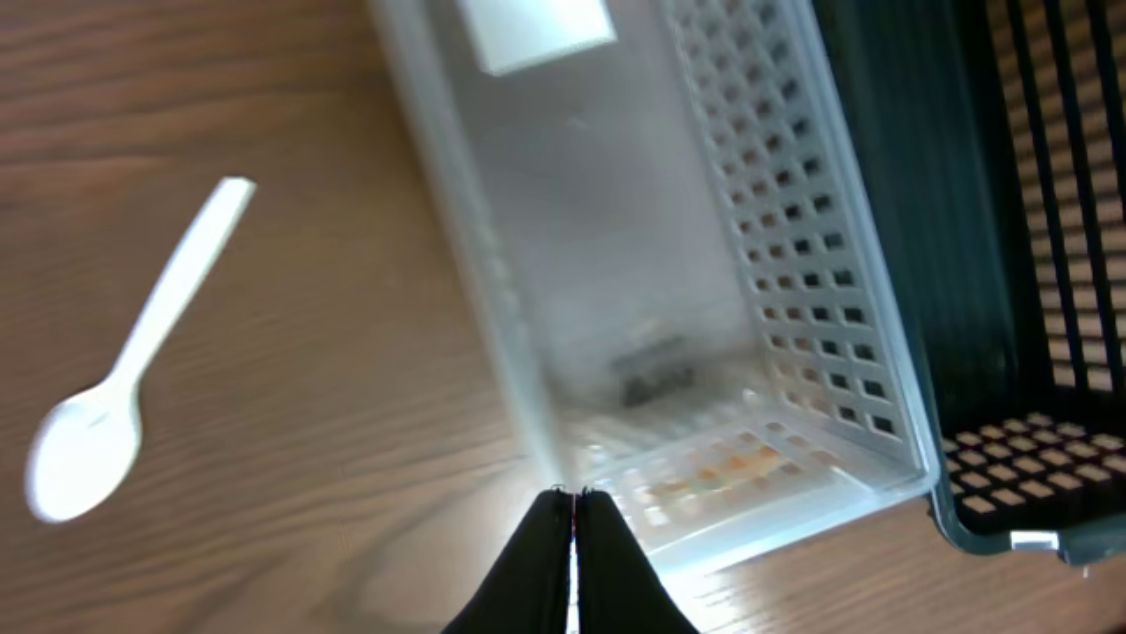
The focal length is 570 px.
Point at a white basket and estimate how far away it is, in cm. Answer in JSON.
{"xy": [643, 164], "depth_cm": 26.5}
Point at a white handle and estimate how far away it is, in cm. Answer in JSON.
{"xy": [213, 226], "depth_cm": 24.8}
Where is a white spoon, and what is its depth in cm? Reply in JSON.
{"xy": [88, 439], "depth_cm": 24.4}
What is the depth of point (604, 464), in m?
0.27
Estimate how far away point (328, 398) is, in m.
0.26
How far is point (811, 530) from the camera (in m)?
0.19
